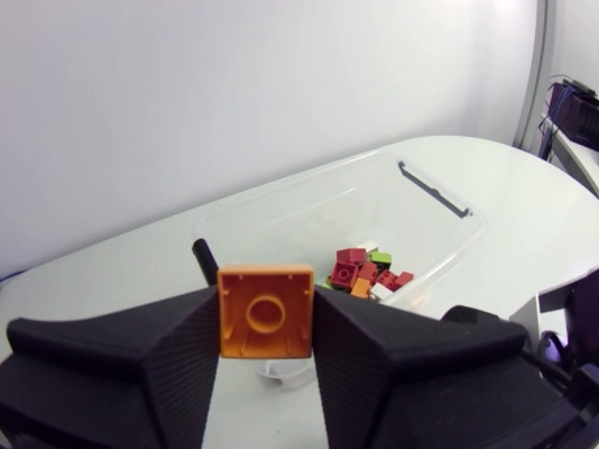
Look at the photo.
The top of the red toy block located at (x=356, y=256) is 0.060 m above the tabletop.
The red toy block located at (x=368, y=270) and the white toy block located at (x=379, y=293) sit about 0.041 m from each other.
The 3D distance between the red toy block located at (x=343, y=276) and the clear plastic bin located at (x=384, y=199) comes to 0.126 m.
